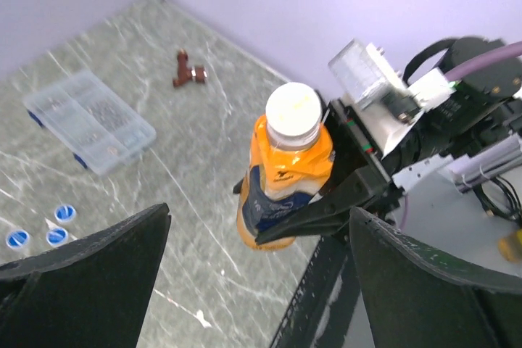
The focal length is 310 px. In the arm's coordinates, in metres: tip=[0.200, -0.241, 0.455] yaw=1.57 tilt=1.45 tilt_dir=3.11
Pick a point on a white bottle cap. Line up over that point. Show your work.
White bottle cap: at (293, 110)
Spot straight below the gripper: (188, 322)
Error right in the picture ~ 0.013 m
Error up in the picture ~ 0.055 m
Picture right, in the arm's axes = (cos(yaw), sin(yaw)) = (cos(1.57), sin(1.57)) = (0.001, 1.000)
Picture up, in the arm's axes = (-sin(yaw), cos(yaw)) = (-1.000, 0.001)
Move = error right * picture right + error up * picture up = 0.013 * (0.001, 1.000) + 0.055 * (-1.000, 0.001) = (-0.055, 0.013) m
Target = tip + move = (0.200, -0.241) + (-0.055, 0.013) = (0.145, -0.228) m
Distance to move = sqrt((-0.055)**2 + 0.013**2) = 0.057 m
Lined up before moving (within 0.02 m)? 0.057 >= 0.02, so no
